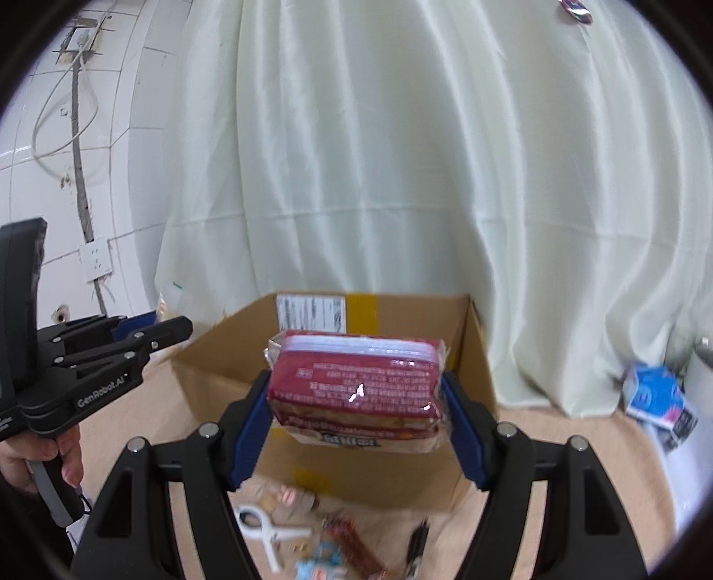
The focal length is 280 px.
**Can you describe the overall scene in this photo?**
A black gripper is at work over a table with a light tan covering, where an open cardboard box stands among small items such as white-handled scissors. A hand holds a second black gripper device at the left. Behind the table hang pale curtains, next to a white tiled wall with a socket and a cable.

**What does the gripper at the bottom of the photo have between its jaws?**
A red, shiny plastic-wrapped package

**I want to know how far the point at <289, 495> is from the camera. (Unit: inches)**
Approximately 9.6 inches.

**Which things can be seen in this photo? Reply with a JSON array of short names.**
["open cardboard box", "red plastic-wrapped package", "white-handled scissors", "small clear bottle", "red packet", "black pen-like object", "blue packet", "handheld black gripper", "hand", "pale curtain", "wall socket", "white cable", "tiled wall"]

